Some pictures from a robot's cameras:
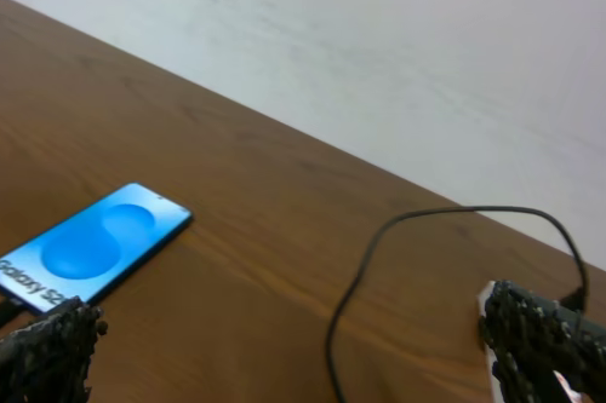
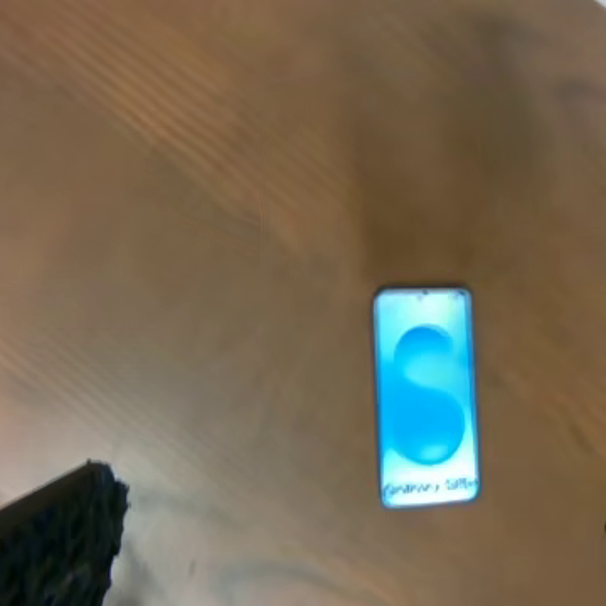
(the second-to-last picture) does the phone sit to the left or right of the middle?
left
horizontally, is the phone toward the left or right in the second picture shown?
right
